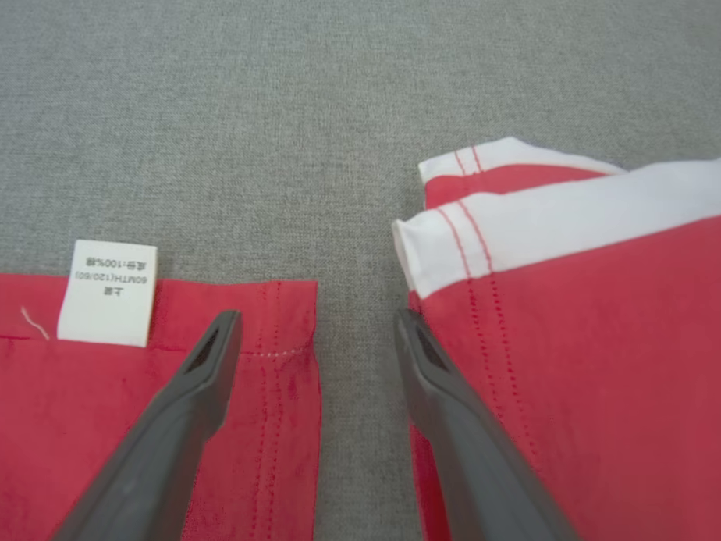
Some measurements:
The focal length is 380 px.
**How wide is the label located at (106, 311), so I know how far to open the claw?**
2.6 cm

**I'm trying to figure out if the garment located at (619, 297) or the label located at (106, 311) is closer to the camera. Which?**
the garment

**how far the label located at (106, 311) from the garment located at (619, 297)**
14.2 cm

